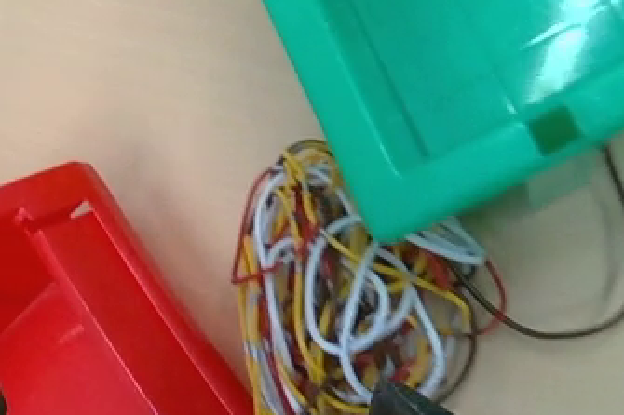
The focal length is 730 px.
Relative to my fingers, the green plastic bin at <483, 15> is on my right.
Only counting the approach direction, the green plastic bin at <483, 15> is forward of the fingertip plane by 0.102 metres.
